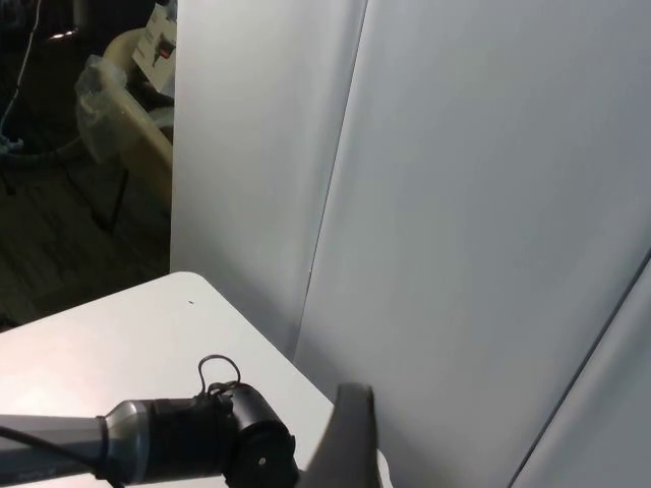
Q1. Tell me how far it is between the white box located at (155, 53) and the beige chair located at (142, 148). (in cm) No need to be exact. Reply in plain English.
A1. About 32 cm, straight-line.

